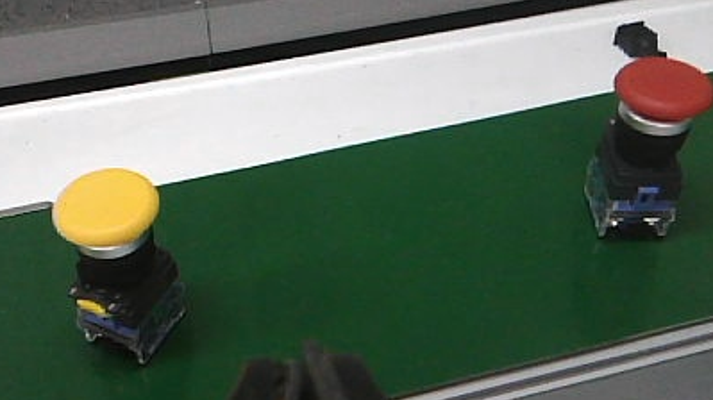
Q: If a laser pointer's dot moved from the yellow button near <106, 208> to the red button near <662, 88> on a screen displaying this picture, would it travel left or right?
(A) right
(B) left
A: A
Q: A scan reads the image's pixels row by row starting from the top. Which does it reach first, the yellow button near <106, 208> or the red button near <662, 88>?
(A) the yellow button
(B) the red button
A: B
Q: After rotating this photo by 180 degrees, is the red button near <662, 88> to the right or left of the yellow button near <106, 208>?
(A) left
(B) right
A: A
